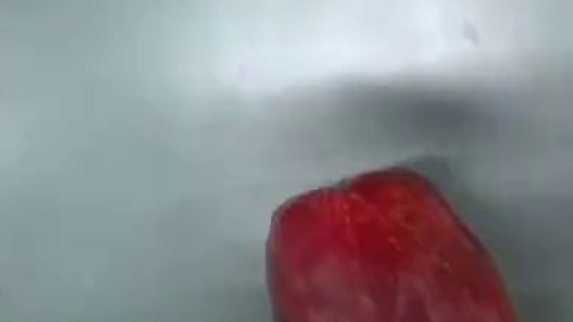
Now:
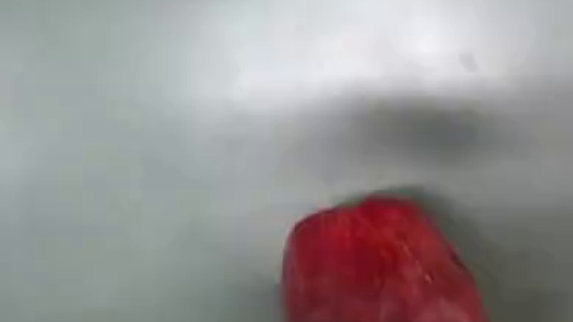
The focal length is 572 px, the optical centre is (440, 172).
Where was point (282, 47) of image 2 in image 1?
[275, 24]
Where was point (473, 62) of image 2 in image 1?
[478, 36]
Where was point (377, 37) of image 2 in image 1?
[376, 13]
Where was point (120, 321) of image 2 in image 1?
[106, 314]
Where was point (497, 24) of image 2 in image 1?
out of view
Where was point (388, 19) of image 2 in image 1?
out of view
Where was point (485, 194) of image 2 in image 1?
[491, 180]
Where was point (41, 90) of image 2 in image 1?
[20, 70]
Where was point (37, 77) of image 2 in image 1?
[16, 56]
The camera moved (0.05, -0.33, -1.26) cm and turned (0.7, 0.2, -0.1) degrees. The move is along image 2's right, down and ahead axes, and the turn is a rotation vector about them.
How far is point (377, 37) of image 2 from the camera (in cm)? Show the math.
In image 1: (376, 13)
Lens distortion: small
Corrected for the turn = (376, 13) rotated by (-0.7, -0.2, 0.1) degrees = (374, 20)
Parallax in y = 20 − 37 = -17 px
Pixels from centre = 20 − 172 = -152 px
Depth = (focal length × move down − pixels from centre × move ahead) ÷ parallax = (572 × (-0.33) − (-152) × (-1.26)) ÷ (-17) = (-188.76 − 191.52) ÷ (-17) = -380.28 ÷ (-17) = 22.4 cm
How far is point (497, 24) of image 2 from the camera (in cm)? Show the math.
In image 1: out of view, so can't triangulate
Estimated depth ≈ 21.9 cm
